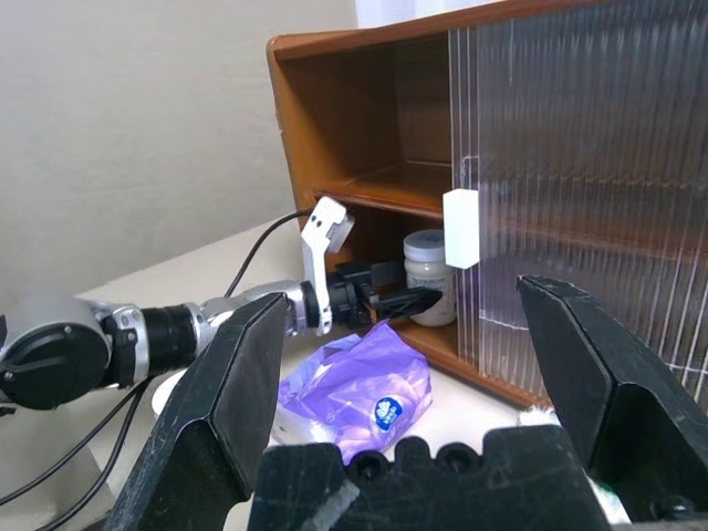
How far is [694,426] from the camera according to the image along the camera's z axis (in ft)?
0.19

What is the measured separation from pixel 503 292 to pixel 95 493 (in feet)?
1.07

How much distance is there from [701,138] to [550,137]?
7.2cm

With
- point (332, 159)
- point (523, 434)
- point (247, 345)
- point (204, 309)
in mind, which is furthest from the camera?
point (332, 159)

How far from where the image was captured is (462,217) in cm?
31.2

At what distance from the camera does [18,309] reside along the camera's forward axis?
30.0cm

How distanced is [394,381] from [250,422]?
0.28m

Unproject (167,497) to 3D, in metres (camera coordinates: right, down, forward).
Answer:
(-0.026, 0.033, 0.061)

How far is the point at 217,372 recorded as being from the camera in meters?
0.07

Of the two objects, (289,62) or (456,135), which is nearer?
(456,135)

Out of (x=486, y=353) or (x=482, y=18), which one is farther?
(x=486, y=353)

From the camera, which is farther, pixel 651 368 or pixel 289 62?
pixel 289 62

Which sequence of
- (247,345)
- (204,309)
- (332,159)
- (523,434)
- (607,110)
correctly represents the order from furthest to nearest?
(332,159)
(204,309)
(607,110)
(247,345)
(523,434)

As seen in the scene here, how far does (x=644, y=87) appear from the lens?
222mm

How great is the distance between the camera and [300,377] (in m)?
0.34

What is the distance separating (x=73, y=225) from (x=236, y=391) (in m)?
0.97

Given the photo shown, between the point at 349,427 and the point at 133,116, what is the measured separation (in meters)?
0.84

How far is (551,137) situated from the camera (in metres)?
0.26

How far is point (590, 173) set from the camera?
25.1 cm

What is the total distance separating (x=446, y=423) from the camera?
362mm

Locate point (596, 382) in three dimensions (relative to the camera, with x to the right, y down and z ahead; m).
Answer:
(0.041, 0.019, 0.070)

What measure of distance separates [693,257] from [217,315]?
1.088ft

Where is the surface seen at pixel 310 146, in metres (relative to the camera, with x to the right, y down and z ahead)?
(-0.043, -0.138, 0.494)
